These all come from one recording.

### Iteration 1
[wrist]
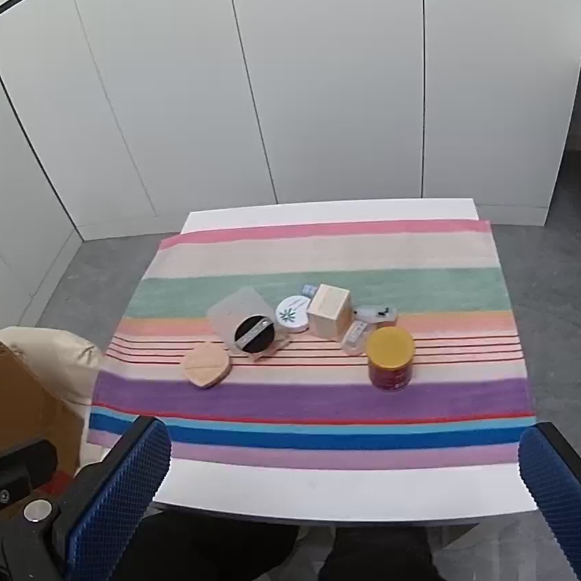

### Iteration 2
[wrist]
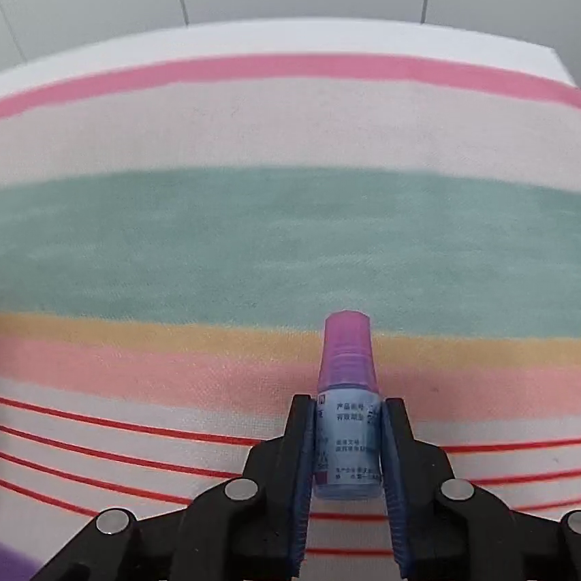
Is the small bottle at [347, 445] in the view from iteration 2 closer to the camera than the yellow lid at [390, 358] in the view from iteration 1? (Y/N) Y.
